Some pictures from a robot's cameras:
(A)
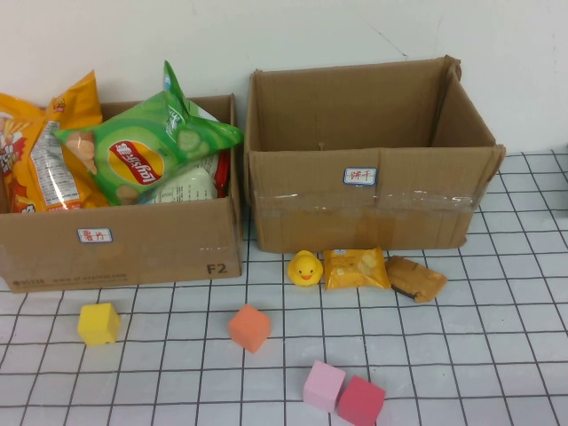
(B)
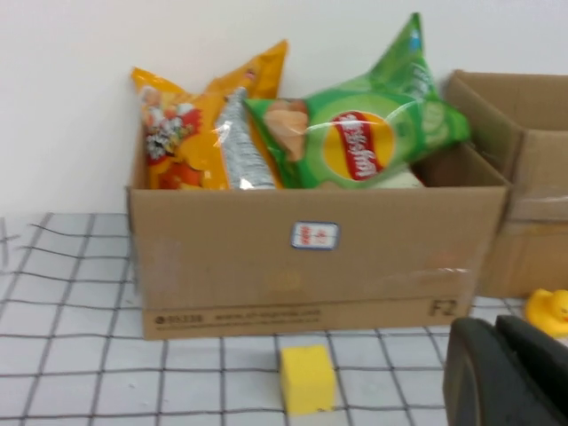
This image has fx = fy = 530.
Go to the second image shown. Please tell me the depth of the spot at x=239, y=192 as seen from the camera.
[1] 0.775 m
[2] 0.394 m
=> [2]
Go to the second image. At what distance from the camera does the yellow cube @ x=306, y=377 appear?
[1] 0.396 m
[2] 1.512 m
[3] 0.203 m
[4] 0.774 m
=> [1]
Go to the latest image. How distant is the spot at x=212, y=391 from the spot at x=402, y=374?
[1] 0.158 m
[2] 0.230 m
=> [1]
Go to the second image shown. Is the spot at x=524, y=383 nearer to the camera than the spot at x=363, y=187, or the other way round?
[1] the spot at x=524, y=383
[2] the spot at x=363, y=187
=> [1]
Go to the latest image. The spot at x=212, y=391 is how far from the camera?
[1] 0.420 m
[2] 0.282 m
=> [1]
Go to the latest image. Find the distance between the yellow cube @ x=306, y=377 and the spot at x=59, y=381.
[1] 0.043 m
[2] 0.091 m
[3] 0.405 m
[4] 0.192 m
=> [4]
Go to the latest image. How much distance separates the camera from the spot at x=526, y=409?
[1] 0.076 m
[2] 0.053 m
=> [1]
